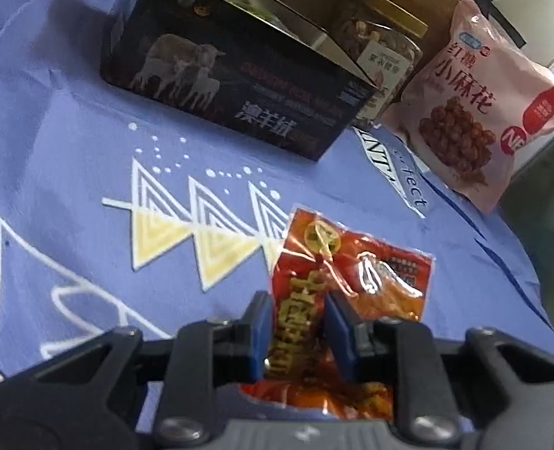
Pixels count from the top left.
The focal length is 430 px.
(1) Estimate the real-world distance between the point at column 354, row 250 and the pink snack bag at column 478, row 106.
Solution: Approx. 43.4 centimeters
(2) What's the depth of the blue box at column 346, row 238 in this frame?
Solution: I can't see the blue box here.
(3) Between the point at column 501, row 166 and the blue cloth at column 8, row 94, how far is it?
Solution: Approx. 57.6 centimeters
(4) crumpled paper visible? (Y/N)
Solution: N
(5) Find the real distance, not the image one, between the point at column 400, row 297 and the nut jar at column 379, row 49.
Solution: Approx. 35.2 centimeters
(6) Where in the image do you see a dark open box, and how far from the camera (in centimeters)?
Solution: column 233, row 66, 27.4 centimeters
